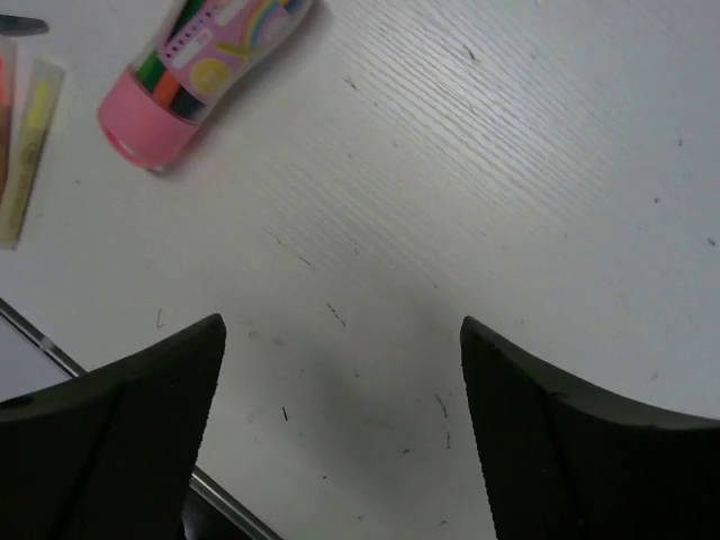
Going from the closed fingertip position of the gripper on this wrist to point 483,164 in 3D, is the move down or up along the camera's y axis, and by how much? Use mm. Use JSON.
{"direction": "up", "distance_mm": 74}

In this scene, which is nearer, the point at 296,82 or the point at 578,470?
the point at 578,470

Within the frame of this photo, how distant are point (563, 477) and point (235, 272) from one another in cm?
21.7

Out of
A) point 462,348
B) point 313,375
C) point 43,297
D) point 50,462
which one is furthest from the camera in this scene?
point 43,297

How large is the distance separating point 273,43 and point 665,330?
24.6cm

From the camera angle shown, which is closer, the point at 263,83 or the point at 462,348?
the point at 462,348

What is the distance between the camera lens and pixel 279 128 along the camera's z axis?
241mm

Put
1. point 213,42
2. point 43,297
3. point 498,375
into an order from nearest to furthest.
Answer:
point 498,375 → point 213,42 → point 43,297

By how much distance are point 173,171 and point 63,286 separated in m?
0.110

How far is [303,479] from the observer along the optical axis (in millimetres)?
277

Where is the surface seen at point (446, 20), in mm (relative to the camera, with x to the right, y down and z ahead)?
(43, -128, 218)

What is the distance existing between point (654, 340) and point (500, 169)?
0.120 m

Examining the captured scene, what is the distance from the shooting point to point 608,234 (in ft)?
0.730

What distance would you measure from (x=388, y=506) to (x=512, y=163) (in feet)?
0.702

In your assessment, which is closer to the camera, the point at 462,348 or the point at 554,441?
the point at 554,441

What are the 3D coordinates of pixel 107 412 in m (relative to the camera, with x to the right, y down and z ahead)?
(-0.047, 0.025, 0.081)

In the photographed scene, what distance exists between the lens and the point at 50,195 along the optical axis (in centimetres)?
27.1

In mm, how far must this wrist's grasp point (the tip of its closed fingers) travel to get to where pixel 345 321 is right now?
105

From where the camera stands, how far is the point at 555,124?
21.8cm

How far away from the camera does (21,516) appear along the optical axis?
0.064 metres

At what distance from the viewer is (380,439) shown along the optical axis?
10.36 inches

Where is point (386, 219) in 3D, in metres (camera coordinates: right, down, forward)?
(0.014, -0.031, 0.240)

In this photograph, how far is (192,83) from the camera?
20.9 cm

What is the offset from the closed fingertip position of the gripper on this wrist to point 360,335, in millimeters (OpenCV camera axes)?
(6, 17, 104)

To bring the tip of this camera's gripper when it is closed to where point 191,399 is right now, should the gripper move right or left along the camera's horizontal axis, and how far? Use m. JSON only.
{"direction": "left", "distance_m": 0.040}

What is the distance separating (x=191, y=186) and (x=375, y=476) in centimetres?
20.5

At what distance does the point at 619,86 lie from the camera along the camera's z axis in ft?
0.690
